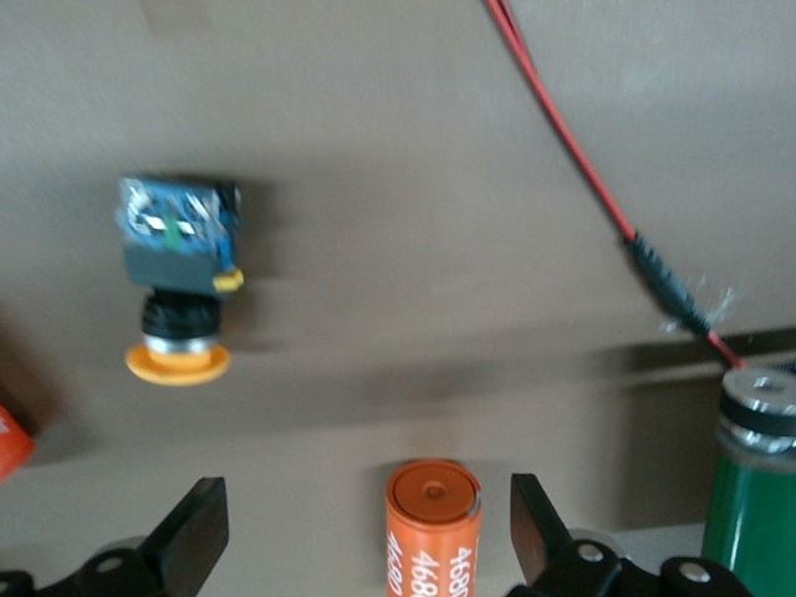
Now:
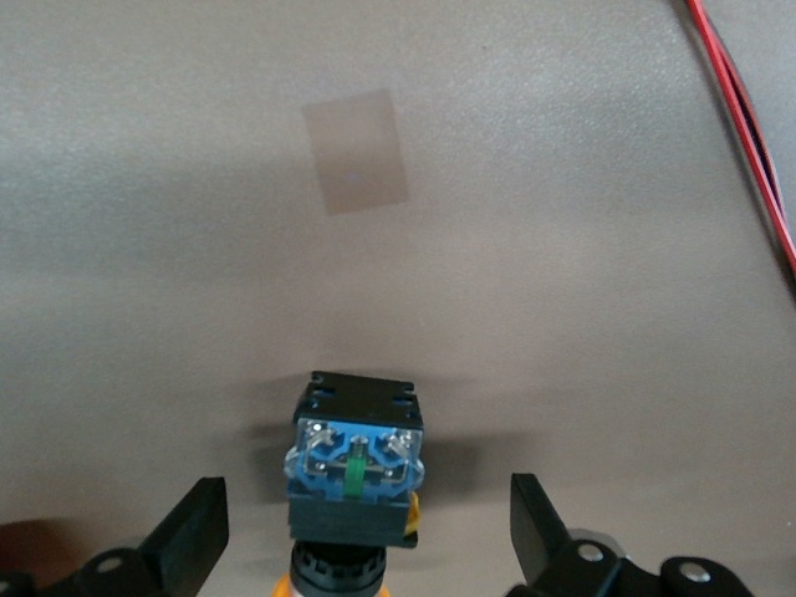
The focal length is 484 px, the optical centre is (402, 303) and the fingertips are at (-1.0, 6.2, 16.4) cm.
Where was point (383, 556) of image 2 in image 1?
[212, 313]
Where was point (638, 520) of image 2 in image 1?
[442, 314]
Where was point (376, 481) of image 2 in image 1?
[187, 236]
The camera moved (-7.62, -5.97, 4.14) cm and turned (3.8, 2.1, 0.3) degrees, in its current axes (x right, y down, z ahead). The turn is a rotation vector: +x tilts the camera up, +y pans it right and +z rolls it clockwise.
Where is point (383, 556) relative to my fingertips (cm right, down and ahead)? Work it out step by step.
In image 1: (212, 313)
Lens distortion: small
Without the rotation = (212, 313) rotated by (-3.8, -2.1, -0.3) degrees = (191, 347)
Disparity in y = 347 - 556 = -209 px
Pixels from centre = 347 - 303 = 44 px
Depth = (focal length * move down - pixels from centre * move ahead) / disparity = (484 * (-5.97) - 44 * 4.14) / (-209) = (-2889.48 - 182.16) / (-209) = -3071.64 / (-209) = 14.7 cm
Right of the camera = (x - centre x) * depth / focal length = (383 - 402) * 14.7 / 484 = -0.6 cm
Down from the camera = (y - centre y) * depth / focal length = (556 - 303) * 14.7 / 484 = 7.7 cm
From the fingertips = (right, down, depth) - fingertips = (-0.6, 7.7, 14.7) - (-1.0, 6.2, 16.4) = (0.4, 1.5, -1.7) cm
If I closed now, would that point be between the fingertips? maybe
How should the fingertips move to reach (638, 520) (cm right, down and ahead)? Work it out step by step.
In image 1: (442, 314)
Lens distortion: small
Without the rotation = (442, 314) rotated by (-3.8, -2.1, -0.3) degrees = (424, 346)
Disparity in x = 424 - 638 = -214 px
Pixels from centre = 424 - 402 = 22 px
Depth = (focal length * move right - pixels from centre * move ahead) / disparity = (484 * (-7.62) - 22 * 4.14) / (-214) = (-3688.08 - 91.08) / (-214) = -3779.16 / (-214) = 17.7 cm
Right of the camera ≈ 8.8 cm
Down from the camera ≈ 8.0 cm
From the fingertips = (right, down, depth) - fingertips = (8.8, 8.0, 17.7) - (-1.0, 6.2, 16.4) = (9.8, 1.8, 1.3) cm
If I closed now, would that point be between the fingertips? no
